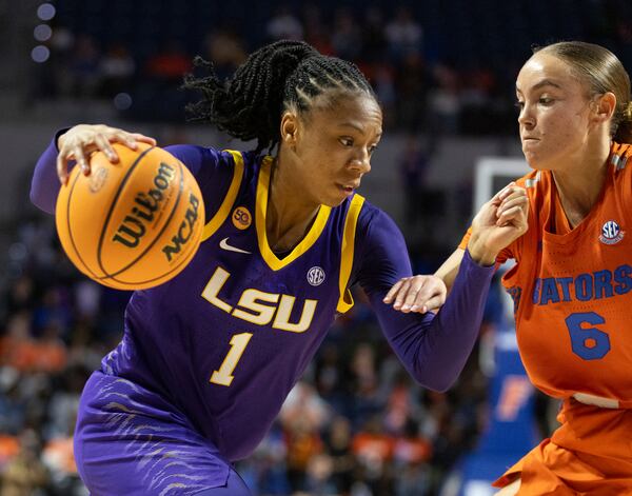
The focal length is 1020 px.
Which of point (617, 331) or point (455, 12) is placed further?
point (455, 12)

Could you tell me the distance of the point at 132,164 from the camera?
9.38ft

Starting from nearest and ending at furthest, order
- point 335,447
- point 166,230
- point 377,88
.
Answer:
point 166,230 → point 335,447 → point 377,88

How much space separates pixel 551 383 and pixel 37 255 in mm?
10085

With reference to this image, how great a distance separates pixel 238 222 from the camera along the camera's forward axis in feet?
10.9

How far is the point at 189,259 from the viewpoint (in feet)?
9.86

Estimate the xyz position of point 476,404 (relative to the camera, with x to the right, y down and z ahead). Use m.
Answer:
(1.69, 1.66, 10.72)

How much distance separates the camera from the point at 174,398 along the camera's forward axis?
3.27m

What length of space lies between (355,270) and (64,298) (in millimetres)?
8968

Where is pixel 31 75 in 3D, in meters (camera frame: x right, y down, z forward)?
(-4.04, -2.45, 14.39)

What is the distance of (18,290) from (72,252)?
9.13 m

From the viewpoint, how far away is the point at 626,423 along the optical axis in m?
3.12

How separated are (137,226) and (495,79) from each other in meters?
11.4

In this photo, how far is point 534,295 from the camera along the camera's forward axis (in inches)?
126

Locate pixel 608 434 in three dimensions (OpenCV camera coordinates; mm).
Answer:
(896, 572, 3115)

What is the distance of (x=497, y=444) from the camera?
24.1 ft

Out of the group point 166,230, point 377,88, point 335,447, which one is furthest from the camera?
point 377,88

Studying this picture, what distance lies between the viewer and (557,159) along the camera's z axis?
3119 mm

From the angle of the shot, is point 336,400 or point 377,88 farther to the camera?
point 377,88

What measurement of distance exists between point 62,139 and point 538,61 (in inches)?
58.0

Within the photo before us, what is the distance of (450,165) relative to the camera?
13.5m

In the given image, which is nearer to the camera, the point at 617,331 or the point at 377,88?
the point at 617,331

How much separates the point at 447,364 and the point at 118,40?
41.5 ft
